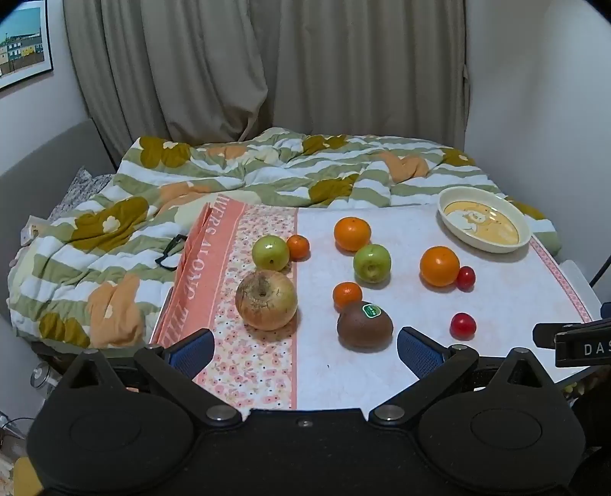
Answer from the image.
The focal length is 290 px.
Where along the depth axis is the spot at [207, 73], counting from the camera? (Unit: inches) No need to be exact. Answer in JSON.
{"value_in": 45}
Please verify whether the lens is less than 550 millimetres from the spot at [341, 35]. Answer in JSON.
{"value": false}
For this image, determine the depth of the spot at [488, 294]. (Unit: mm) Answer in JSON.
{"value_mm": 361}
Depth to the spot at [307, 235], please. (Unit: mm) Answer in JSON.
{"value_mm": 483}
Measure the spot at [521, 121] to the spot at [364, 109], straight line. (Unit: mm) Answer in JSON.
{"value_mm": 856}
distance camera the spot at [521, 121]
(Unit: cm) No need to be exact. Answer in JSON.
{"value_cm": 84}
